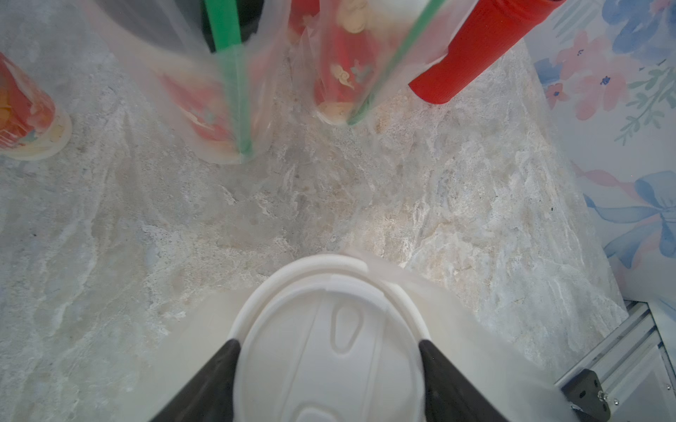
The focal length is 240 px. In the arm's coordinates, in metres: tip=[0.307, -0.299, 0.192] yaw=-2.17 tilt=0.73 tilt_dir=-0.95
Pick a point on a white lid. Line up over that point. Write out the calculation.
White lid: pixel (329, 364)
Going straight down, the gripper lands at: (333, 348)
Gap right in the image ≈ -0.005 m
Gap up in the image ≈ -0.001 m
Image right, in the arm's axes = (cos(yaw), sin(yaw)) = (cos(-2.17), sin(-2.17)) = (-0.564, -0.826)
Image up, in the arm's axes = (-sin(yaw), cos(yaw)) = (0.826, -0.564)
Move = gap right × image right + gap up × image up = -0.005 × (-0.564, -0.826) + (-0.001) × (0.826, -0.564) = (0.002, 0.005) m
Target = tip + move = (0.307, -0.299) + (0.002, 0.005) = (0.309, -0.294) m
Length of the move = √(0.002² + 0.005²) = 0.005 m
Lined up already (within 0.02 m)? 0.005 < 0.02, so yes
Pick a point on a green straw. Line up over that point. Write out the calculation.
Green straw: pixel (421, 28)
Going straight down, the gripper lands at: (333, 348)
Gap right in the image ≈ 0.054 m
Gap up in the image ≈ 0.159 m
Image right, in the arm's axes = (cos(yaw), sin(yaw)) = (cos(-2.17), sin(-2.17)) = (-0.564, -0.826)
Image up, in the arm's axes = (-sin(yaw), cos(yaw)) = (0.826, -0.564)
Move = gap right × image right + gap up × image up = 0.054 × (-0.564, -0.826) + 0.159 × (0.826, -0.564) = (0.101, -0.134) m
Target = tip + move = (0.307, -0.299) + (0.101, -0.134) = (0.408, -0.433) m
Length of the move = √(0.101² + (-0.134)²) = 0.168 m
Lined up already (within 0.02 m)? 0.168 ≥ 0.02, so no
